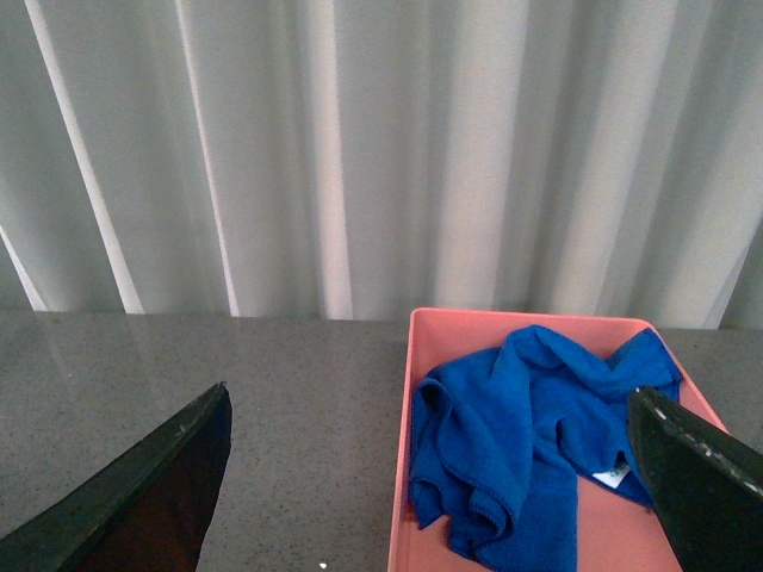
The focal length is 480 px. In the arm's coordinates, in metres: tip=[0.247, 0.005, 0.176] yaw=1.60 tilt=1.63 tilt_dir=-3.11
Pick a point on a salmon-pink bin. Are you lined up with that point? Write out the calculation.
Salmon-pink bin: pixel (401, 477)
Where the gripper would land if lowered vertically: below the image
Error right in the image ≈ 0.000 m
Error up in the image ≈ 0.151 m
Image right, in the arm's axes = (cos(yaw), sin(yaw)) = (cos(1.60), sin(1.60)) = (-0.029, 1.000)
Image up, in the arm's axes = (-sin(yaw), cos(yaw)) = (-1.000, -0.029)
Move = error right * image right + error up * image up = 0.000 * (-0.029, 1.000) + 0.151 * (-1.000, -0.029) = (-0.151, -0.004) m
New position = tip + move = (0.247, 0.005) + (-0.151, -0.004) = (0.096, 0.001) m
Distance to move = sqrt((-0.151)^2 + (-0.004)^2) = 0.151 m
Lined up (within 0.02 m)? 0.151 >= 0.02, so no
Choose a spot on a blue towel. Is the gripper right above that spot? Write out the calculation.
Blue towel: pixel (525, 434)
Where the gripper would land if lowered vertically: below the image
Error right in the image ≈ 0.112 m
Error up in the image ≈ 0.236 m
Image right, in the arm's axes = (cos(yaw), sin(yaw)) = (cos(1.60), sin(1.60)) = (-0.029, 1.000)
Image up, in the arm's axes = (-sin(yaw), cos(yaw)) = (-1.000, -0.029)
Move = error right * image right + error up * image up = 0.112 * (-0.029, 1.000) + 0.236 * (-1.000, -0.029) = (-0.239, 0.105) m
New position = tip + move = (0.247, 0.005) + (-0.239, 0.105) = (0.008, 0.110) m
Distance to move = sqrt((-0.239)^2 + 0.105^2) = 0.261 m
Lined up (within 0.02 m)? 0.261 >= 0.02, so no
